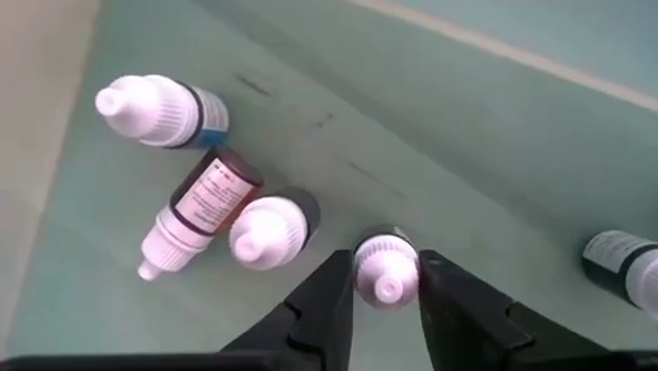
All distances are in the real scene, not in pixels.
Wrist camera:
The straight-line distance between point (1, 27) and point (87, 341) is 0.114 m.
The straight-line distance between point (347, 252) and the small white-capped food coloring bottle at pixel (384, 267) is 0.011 m.
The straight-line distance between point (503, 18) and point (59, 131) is 0.155 m.
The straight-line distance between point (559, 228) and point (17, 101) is 0.191 m.
